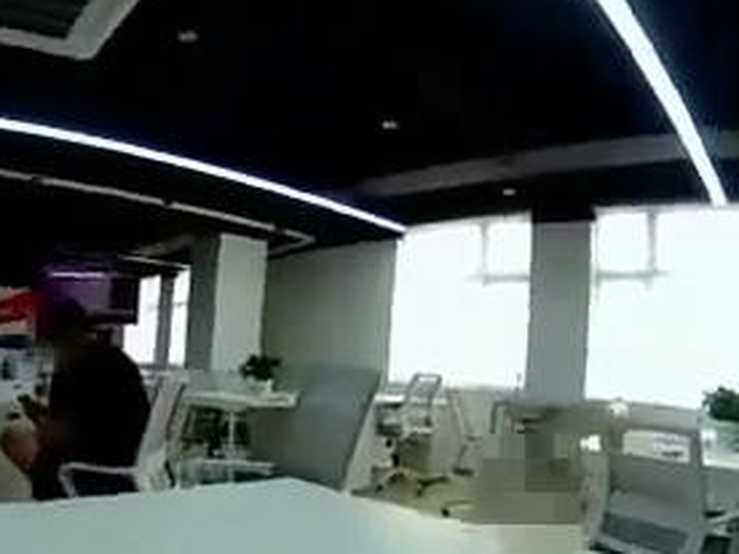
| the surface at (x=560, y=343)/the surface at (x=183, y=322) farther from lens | The surface at (x=183, y=322) |
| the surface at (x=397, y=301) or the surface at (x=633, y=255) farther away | The surface at (x=397, y=301) |
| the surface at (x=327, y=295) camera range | 5.88 meters |
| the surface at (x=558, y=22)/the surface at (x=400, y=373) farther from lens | The surface at (x=400, y=373) |
